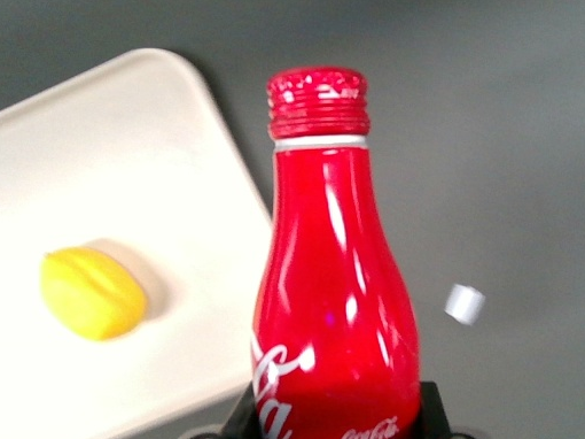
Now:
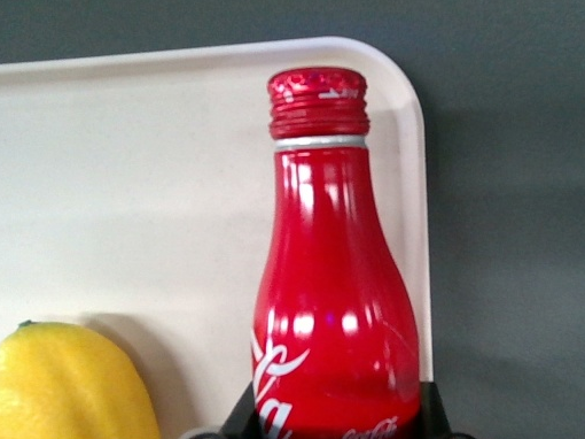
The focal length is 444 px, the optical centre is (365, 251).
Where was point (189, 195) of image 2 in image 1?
[105, 160]
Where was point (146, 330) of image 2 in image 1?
[113, 244]
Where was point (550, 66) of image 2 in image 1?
[265, 22]
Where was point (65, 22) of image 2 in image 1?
out of view
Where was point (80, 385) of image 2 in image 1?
[87, 268]
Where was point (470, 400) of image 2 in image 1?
hidden
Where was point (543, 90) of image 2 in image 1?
[267, 36]
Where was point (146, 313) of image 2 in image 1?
[109, 234]
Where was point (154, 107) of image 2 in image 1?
[64, 117]
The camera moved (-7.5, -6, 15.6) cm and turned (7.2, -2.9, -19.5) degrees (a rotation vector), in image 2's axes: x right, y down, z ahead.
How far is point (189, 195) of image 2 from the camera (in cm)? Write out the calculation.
Same point in image 1: (105, 160)
Lens distortion: small
With the camera's turn undone = (105, 160) rotated by (-7.2, 2.9, 19.5) degrees = (174, 144)
Shift in y = 144 - 195 = -51 px
Pixels from centre = 144 - 251 = -107 px
Depth = (focal length · move down - pixels from centre · move ahead) / shift = (444 · (-6) - (-107) · 15.6) / (-51) = (-2664 - (-1669.2)) / (-51) = -994.8 / (-51) = 19.5 cm
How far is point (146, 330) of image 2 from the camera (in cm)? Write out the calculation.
Same point in image 1: (113, 244)
Lens distortion: small
With the camera's turn undone = (113, 244) rotated by (-7.2, 2.9, 19.5) degrees = (150, 221)
Shift in y = 221 - 330 = -109 px
Pixels from centre = 221 - 251 = -30 px
Depth = (focal length · move down - pixels from centre · move ahead) / shift = (444 · (-6) - (-30) · 15.6) / (-109) = (-2664 - (-468)) / (-109) = -2196 / (-109) = 20.1 cm
